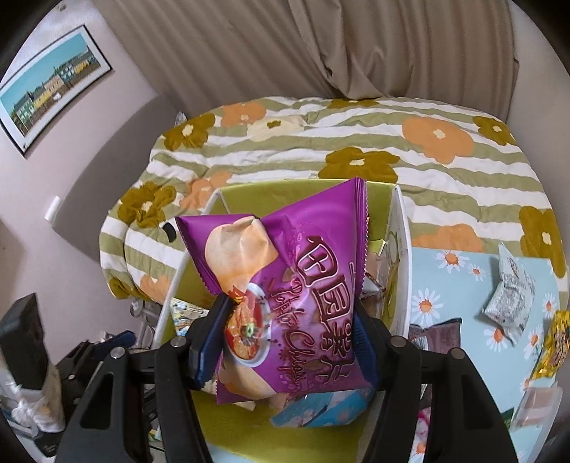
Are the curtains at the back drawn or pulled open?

Drawn closed

Let me know the depth of the surface at (311,285). In cm, please. Return JSON.

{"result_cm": 9.0}

Is it the case that the surface at (412,206) is closer to the camera than the light blue daisy cloth at (460,285)? Return JSON.

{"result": false}

What is the distance between the camera and the surface at (270,317), in cm? Return JSON.

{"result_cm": 8.7}

Work out how far the purple chips bag at (303,296) is from the camera's viewpoint. In cm, please. Return JSON.

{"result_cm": 8.9}

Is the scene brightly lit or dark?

It is fairly bright and evenly lit.

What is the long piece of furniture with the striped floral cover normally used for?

Sitting or lying on

